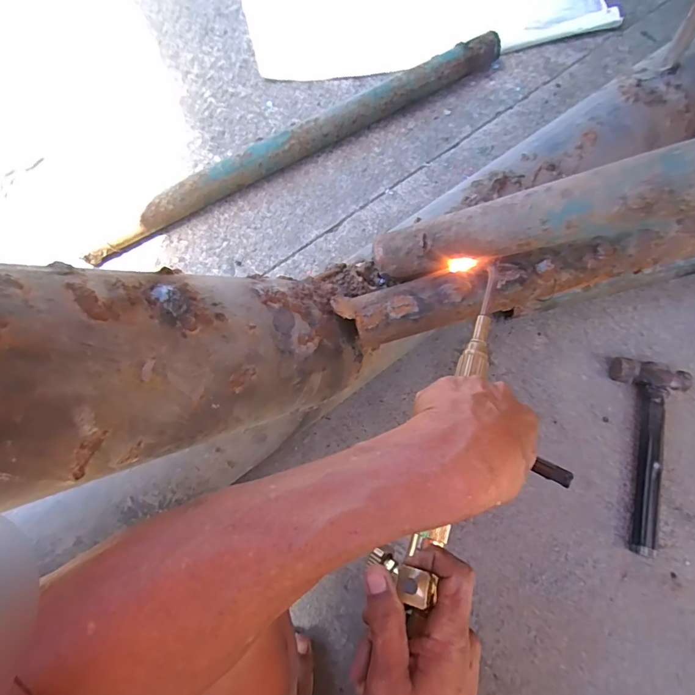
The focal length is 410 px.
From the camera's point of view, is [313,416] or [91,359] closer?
[91,359]

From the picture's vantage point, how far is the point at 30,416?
0.736ft

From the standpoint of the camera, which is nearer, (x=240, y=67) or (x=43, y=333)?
(x=43, y=333)

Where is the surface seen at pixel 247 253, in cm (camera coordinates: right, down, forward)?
(-18.6, -17.5, 75.5)

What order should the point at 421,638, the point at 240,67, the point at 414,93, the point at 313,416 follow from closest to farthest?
the point at 421,638 < the point at 313,416 < the point at 414,93 < the point at 240,67

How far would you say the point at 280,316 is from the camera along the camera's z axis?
0.400 meters

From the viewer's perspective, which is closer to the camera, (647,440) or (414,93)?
(647,440)

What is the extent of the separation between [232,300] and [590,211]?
0.331 meters

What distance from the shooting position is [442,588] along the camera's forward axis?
28.1cm

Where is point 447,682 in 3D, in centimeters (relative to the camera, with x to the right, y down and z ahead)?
(6.3, 21.1, 25.5)

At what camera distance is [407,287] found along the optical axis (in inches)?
17.66

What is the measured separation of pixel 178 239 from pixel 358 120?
42.3cm

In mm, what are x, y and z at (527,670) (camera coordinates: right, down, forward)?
(224, 402, 506)

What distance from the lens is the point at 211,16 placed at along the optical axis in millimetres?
1012

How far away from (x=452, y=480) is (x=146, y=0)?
55.29 inches

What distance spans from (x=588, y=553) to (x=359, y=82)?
99.6 cm

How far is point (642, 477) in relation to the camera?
56.6cm

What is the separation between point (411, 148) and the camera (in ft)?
2.714

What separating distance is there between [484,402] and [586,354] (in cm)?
50.2

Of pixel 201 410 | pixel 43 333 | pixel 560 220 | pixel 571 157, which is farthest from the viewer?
pixel 571 157

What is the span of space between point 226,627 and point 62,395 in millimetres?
157

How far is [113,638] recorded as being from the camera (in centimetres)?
17.7

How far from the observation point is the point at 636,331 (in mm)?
664
